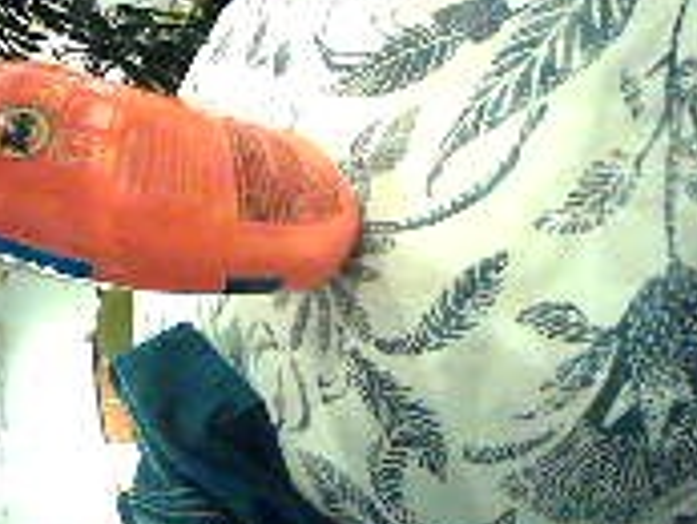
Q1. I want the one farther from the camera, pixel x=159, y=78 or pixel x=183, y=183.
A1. pixel x=159, y=78

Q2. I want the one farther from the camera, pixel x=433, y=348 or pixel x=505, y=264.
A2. pixel x=433, y=348

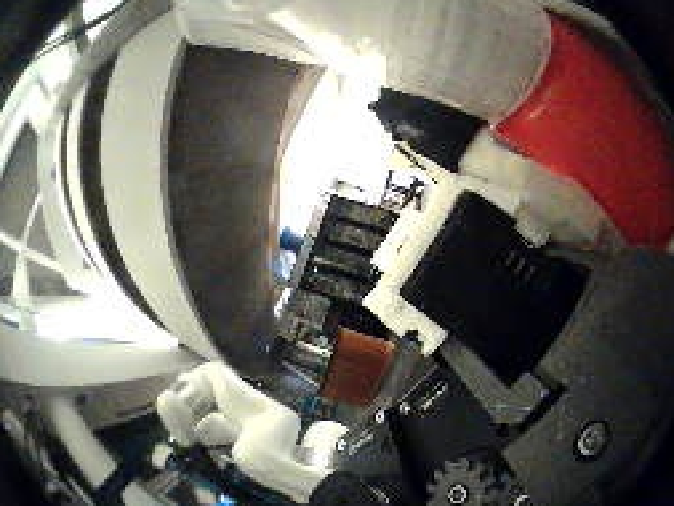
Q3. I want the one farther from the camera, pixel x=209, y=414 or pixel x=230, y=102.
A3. pixel x=230, y=102

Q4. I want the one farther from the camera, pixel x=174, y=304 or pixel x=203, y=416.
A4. pixel x=174, y=304

